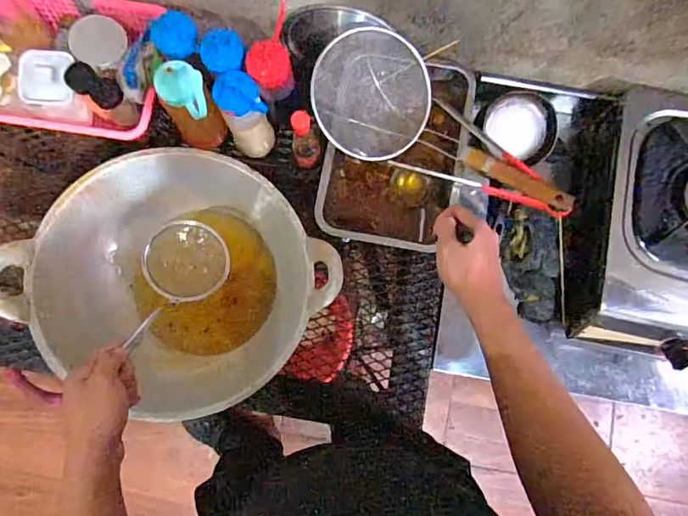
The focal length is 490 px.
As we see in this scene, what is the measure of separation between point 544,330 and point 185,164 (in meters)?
0.609

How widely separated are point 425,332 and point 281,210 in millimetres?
295

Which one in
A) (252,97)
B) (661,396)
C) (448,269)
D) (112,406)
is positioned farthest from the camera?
(661,396)

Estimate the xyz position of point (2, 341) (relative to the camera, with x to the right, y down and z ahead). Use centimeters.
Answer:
(-52.4, 12.8, 74.4)

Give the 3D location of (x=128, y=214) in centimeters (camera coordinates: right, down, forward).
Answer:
(-32.1, -6.5, 72.3)

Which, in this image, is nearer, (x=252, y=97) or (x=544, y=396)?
(x=544, y=396)

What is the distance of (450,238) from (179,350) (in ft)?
1.507

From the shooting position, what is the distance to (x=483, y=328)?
0.532 metres

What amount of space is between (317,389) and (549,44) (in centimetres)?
62.9

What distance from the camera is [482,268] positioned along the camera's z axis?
1.811ft

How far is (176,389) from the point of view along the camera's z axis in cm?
75.4

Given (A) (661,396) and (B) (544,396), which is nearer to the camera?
(B) (544,396)

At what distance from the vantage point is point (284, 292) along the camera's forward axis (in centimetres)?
74.3

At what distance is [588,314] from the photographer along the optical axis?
68.7 cm

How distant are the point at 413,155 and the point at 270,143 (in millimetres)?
239

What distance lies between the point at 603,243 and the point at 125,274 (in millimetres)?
704

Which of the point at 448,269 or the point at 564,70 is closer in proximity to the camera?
the point at 448,269

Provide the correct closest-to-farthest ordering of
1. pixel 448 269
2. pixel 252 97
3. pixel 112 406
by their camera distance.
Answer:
pixel 112 406, pixel 448 269, pixel 252 97

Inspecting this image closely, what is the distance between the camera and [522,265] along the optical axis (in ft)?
2.502

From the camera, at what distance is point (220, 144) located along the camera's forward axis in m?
0.802

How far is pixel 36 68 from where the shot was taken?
724 millimetres

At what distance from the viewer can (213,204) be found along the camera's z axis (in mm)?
751

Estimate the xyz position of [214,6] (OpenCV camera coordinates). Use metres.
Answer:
(-0.211, -0.408, 0.788)
